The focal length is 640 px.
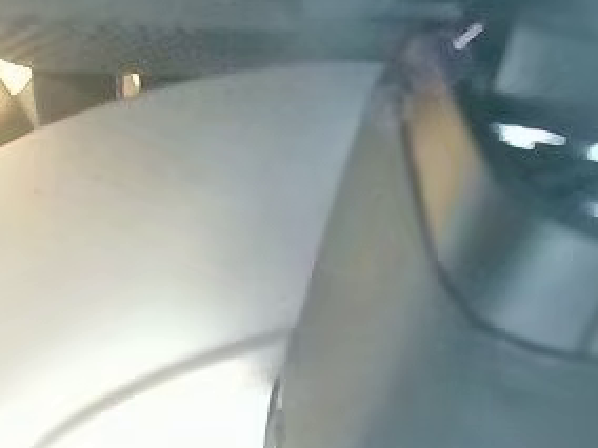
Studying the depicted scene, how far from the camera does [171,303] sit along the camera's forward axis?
0.066 metres

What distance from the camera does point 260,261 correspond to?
0.066 metres

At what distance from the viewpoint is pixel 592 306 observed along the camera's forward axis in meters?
0.045

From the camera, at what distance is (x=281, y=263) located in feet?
0.217

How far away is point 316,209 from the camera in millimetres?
66

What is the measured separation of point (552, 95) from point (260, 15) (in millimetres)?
27

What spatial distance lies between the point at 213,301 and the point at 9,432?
0.030m

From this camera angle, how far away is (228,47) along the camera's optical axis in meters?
0.064

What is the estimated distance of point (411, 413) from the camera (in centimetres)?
5.5

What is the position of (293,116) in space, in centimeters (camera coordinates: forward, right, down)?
(6.5, -0.1, -1.1)

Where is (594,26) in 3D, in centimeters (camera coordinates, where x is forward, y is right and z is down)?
(7.4, 3.2, -2.1)

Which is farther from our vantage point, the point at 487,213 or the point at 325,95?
the point at 325,95

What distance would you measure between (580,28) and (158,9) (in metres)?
0.044

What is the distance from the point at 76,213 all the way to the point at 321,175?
2.6 cm

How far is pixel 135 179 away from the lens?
0.217 feet

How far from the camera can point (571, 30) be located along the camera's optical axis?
2.68 inches

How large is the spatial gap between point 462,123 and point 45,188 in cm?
4.4

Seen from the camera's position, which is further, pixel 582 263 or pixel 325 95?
pixel 325 95

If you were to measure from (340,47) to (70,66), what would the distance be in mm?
30

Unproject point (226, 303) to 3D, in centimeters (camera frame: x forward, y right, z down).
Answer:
(6.6, -0.8, 0.9)
